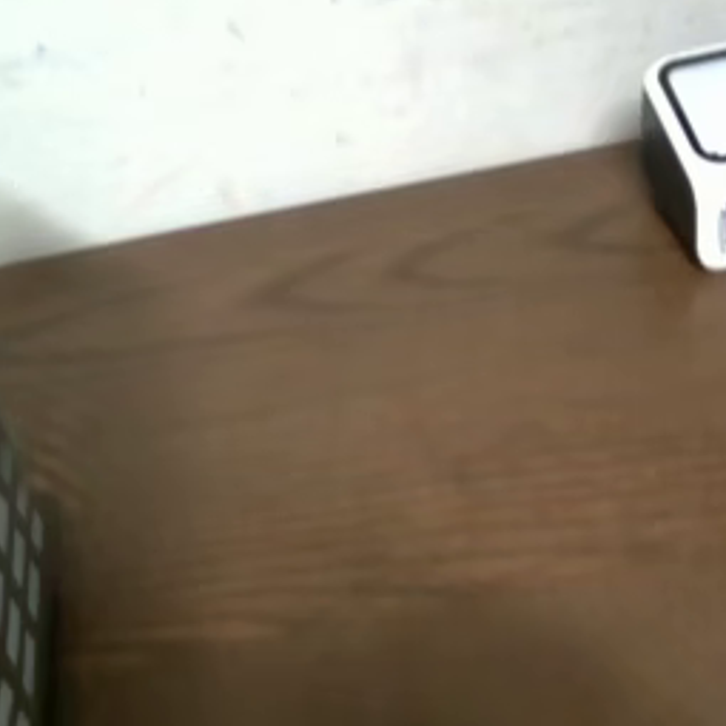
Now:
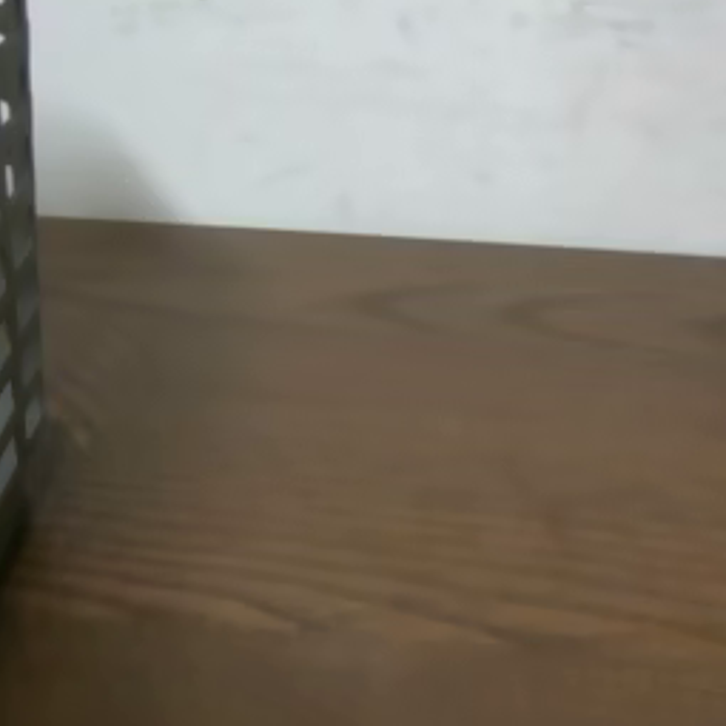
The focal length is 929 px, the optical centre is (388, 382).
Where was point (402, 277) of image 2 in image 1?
[295, 256]
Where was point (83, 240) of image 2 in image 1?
[5, 292]
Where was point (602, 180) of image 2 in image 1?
[448, 115]
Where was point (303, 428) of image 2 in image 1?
[247, 444]
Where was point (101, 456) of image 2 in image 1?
[93, 519]
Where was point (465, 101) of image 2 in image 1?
[307, 79]
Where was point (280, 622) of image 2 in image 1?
[273, 628]
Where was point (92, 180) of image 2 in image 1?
out of view
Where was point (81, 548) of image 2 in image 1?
[105, 607]
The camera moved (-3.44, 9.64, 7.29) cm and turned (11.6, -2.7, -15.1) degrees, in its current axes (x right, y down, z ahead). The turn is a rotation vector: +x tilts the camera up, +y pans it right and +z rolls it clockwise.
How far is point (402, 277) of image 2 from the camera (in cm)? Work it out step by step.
In image 1: (295, 256)
Lens distortion: small
Without the rotation = (295, 256) rotated by (-11.6, 2.7, 15.1) degrees = (350, 429)
Parallax in y = 429 - 277 = 152 px
Pixels from centre = 429 - 382 = 47 px
Depth = (focal length · move down - pixels from centre · move ahead) / parallax = (929 · 9.64 - 47 · 7.29) / 152 = (8955.56 - 342.63) / 152 = 8612.93 / 152 = 56.7 cm
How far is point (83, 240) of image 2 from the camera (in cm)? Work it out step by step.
In image 1: (5, 292)
Lens distortion: small
Without the rotation = (5, 292) rotated by (-11.6, 2.7, 15.1) degrees = (69, 390)
Parallax in y = 390 - 240 = 150 px
Pixels from centre = 390 - 382 = 8 px
Depth = (focal length · move down - pixels from centre · move ahead) / parallax = (929 · 9.64 - 8 · 7.29) / 150 = (8955.56 - 58.32) / 150 = 8897.24 / 150 = 59.3 cm
